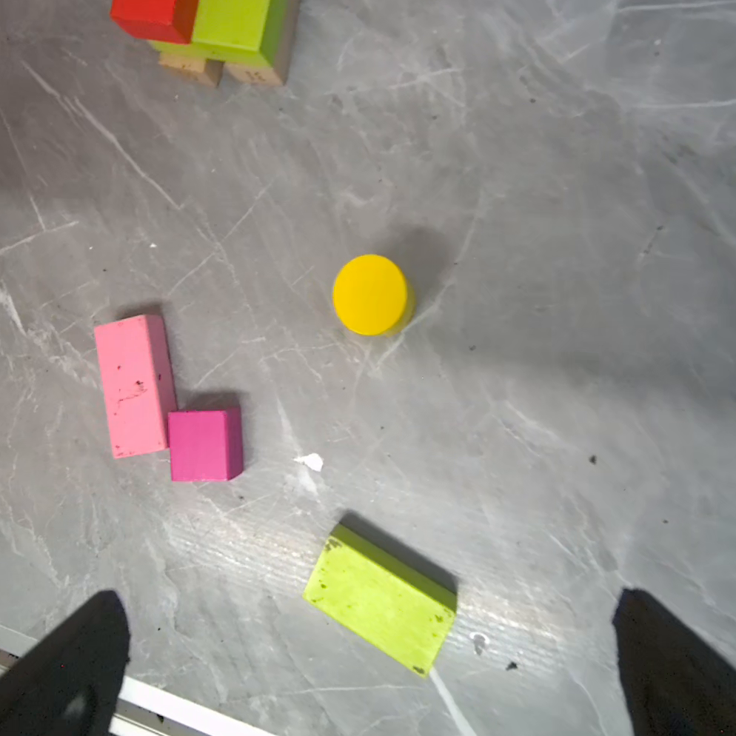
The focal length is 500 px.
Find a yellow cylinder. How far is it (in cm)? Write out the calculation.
Position in the image: (370, 293)
Endpoints: (351, 261), (393, 334)
Apparent size = sqrt((393 - 351)^2 + (334 - 261)^2) = 84 px
Physical size ≈ 3.2 cm
Distance = focal length * physical size / apparent size = 500 * 3.2 / 84 = 19.0 cm
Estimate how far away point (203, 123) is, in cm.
24.6
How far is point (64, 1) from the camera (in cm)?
26.4
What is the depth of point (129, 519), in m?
0.251
